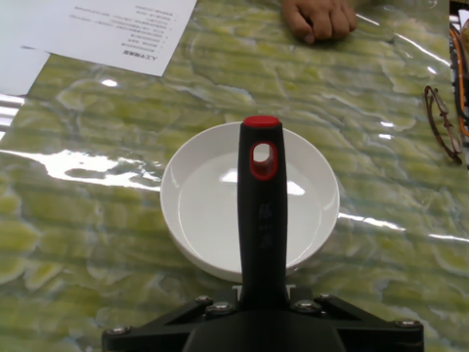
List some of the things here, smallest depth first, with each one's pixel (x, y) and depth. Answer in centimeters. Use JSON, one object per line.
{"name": "white round bowl", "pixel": [198, 190], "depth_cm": 49.7}
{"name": "eyeglasses", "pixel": [431, 94], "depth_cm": 67.3}
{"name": "white printed paper", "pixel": [142, 36], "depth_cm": 68.2}

